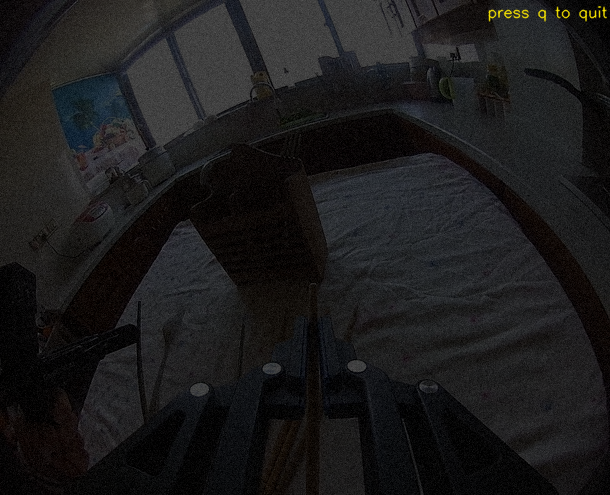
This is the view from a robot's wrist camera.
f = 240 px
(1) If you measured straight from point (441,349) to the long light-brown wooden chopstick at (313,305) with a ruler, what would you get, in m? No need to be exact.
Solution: 0.14 m
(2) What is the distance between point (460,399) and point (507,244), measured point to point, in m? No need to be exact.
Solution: 0.22 m
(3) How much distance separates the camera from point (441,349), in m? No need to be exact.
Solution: 0.18 m
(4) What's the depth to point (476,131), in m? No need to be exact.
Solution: 0.44 m
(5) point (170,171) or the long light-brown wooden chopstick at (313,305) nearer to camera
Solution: The long light-brown wooden chopstick at (313,305)
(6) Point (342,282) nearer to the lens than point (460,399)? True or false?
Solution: False
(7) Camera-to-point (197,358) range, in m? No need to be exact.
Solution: 0.26 m
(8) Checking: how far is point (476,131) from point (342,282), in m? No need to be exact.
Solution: 0.58 m
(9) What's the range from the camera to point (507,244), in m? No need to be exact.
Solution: 0.23 m
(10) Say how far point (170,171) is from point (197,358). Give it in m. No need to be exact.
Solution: 1.85 m
